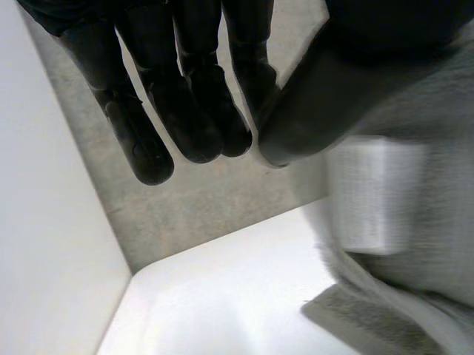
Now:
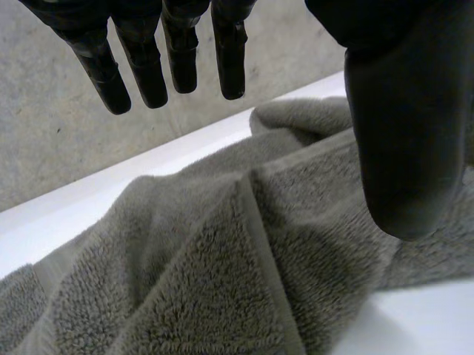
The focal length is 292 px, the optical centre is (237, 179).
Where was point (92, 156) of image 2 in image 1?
[288, 195]
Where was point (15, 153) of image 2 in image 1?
[234, 190]
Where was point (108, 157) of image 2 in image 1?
[300, 197]
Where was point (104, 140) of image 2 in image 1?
[299, 183]
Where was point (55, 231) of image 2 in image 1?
[300, 255]
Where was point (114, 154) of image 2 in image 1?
[305, 195]
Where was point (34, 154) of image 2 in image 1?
[247, 192]
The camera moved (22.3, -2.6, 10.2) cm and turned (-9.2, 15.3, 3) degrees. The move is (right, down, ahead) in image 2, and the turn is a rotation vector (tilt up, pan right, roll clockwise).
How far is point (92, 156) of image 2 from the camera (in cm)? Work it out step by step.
Match in image 1: (288, 195)
Lens distortion: small
Without the rotation = (288, 195) rotated by (9.2, -15.3, -3) degrees = (209, 147)
Shift in x = 209 − 92 = 117 px
Pixels from centre = 209 − 237 = -28 px
Depth = (focal length × move right − pixels from centre × move ahead) ÷ shift = (292 × 22.3 − (-28) × 10.2) ÷ 117 = (6511.6 − (-285.6)) ÷ 117 = 6797.2 ÷ 117 = 58.1 cm
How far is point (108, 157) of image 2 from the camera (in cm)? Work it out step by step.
Match in image 1: (300, 197)
Lens distortion: small
Without the rotation = (300, 197) rotated by (9.2, -15.3, -3) degrees = (221, 149)
Shift in x = 221 − 108 = 113 px
Pixels from centre = 221 − 237 = -16 px
Depth = (focal length × move right − pixels from centre × move ahead) ÷ shift = (292 × 22.3 − (-16) × 10.2) ÷ 113 = (6511.6 − (-163.2)) ÷ 113 = 6674.8 ÷ 113 = 59.1 cm
